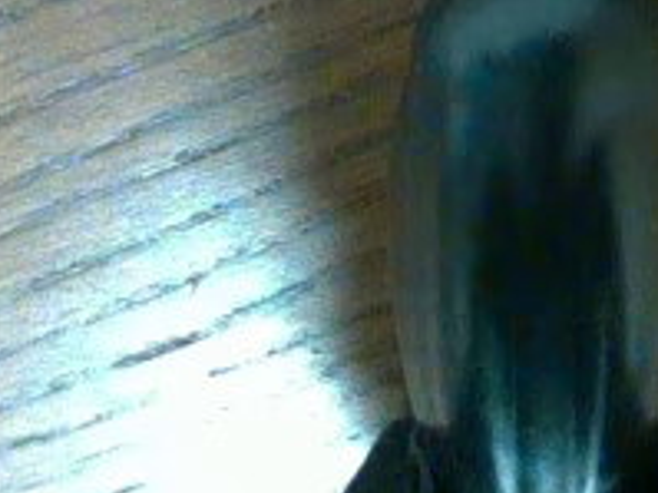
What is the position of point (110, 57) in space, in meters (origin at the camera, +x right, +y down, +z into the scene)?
(-0.017, -0.016, 0.091)

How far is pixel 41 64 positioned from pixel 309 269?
2.8 centimetres

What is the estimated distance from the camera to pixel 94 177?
0.312 ft

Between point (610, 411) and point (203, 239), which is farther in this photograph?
point (203, 239)

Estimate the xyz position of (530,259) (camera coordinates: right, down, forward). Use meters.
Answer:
(0.013, 0.001, 0.070)

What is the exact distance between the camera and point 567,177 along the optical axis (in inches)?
2.72

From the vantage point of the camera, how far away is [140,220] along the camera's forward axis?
96 millimetres

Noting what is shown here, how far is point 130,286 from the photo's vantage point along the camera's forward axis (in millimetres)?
99

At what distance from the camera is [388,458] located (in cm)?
8.0

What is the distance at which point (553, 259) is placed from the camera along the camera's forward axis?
70 mm

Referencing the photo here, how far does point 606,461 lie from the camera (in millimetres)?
72

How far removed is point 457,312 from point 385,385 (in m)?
0.03

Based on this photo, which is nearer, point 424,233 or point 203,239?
point 424,233

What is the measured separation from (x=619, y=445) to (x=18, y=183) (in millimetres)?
55

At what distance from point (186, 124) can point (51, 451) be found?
3.5 cm

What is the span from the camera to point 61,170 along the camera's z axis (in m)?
0.10

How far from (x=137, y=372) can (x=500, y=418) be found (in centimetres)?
4.0

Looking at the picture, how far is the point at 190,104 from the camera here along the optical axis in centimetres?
9.1

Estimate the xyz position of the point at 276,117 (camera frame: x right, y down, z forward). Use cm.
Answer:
(-0.4, -1.1, 9.0)
